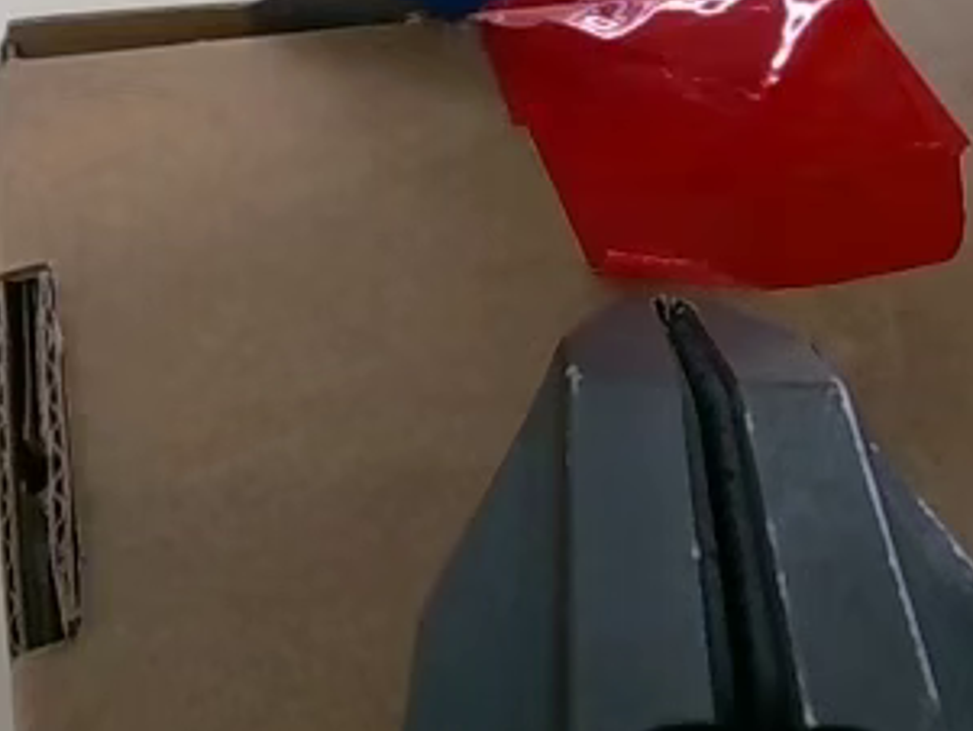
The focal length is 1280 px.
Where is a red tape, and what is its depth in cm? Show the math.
Position in the image: (732, 127)
Endpoints: (540, 152), (933, 91)
Size in pixels = √((933 − 540)² + (152 − 91)²) = 398 px
Physical size ≈ 4.2 cm
Depth = focal length × physical size ÷ size in pixels = 1280 × 4.2 ÷ 398 = 13.5 cm
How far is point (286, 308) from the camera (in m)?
0.108
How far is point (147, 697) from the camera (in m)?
0.085
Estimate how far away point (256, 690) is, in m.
0.086
